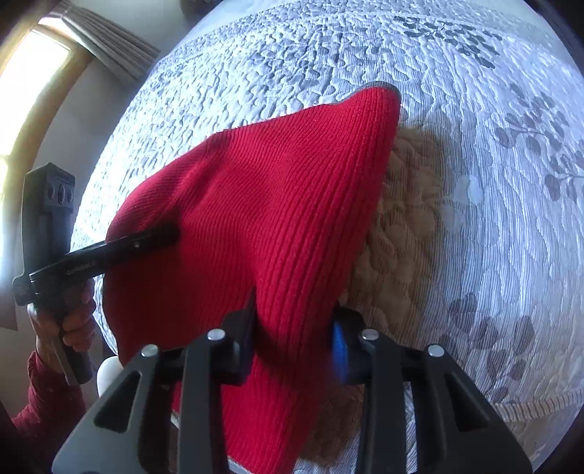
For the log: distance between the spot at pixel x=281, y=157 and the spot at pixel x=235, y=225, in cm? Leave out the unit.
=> 6.2
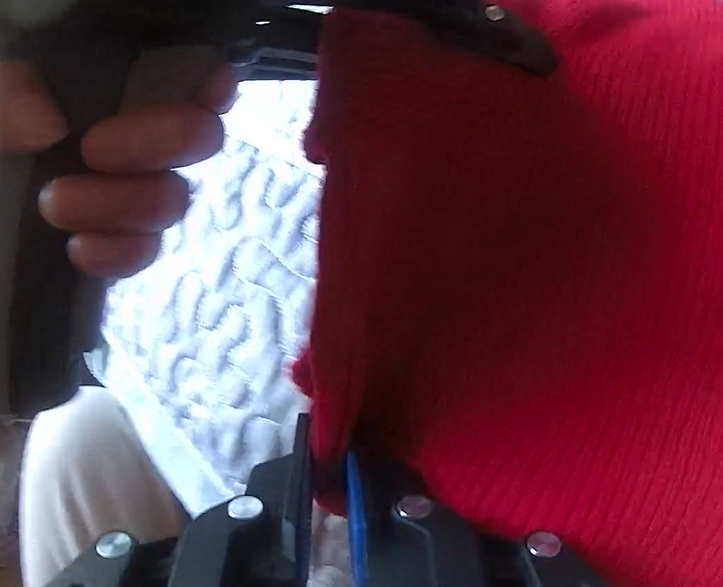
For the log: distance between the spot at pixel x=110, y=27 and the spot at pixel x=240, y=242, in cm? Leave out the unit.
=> 14.0
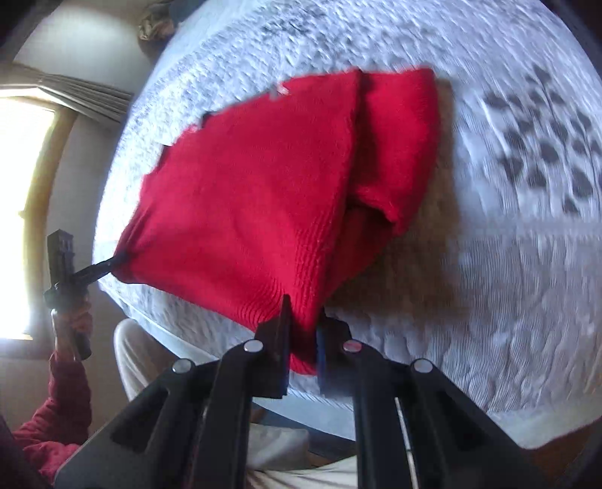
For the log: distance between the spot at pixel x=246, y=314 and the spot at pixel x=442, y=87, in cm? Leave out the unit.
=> 26.9
